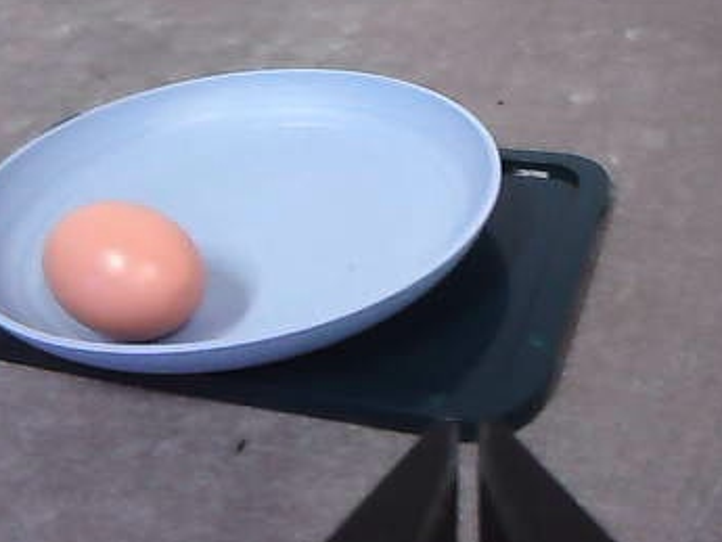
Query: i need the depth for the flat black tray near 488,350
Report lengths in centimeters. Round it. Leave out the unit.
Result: 31
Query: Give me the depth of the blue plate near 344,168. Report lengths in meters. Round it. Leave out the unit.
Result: 0.41
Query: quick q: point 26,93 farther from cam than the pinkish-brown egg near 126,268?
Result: yes
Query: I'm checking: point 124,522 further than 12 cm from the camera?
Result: yes
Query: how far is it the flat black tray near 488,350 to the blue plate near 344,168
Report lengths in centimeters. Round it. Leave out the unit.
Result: 13
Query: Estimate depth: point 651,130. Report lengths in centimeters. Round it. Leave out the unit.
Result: 43
